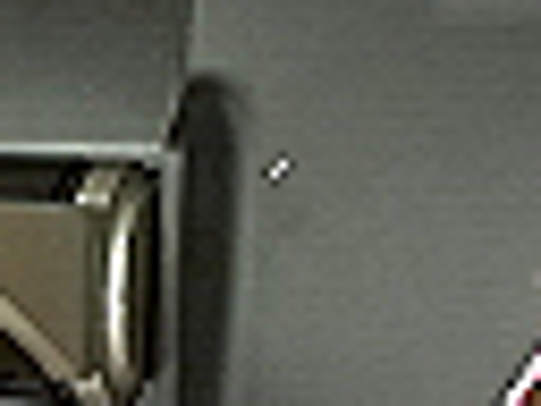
What's nearer the camera in this picture, the point at (426, 351) or the point at (54, 351)?
the point at (54, 351)
Need the farther of the point at (131, 249) and the point at (519, 190) from the camera.
the point at (519, 190)
i need the depth for the point at (511, 266)
39 cm
How far away from the viewer does the point at (215, 105) sit?
42 cm
Depth estimate for the point at (333, 308), please.
39 cm
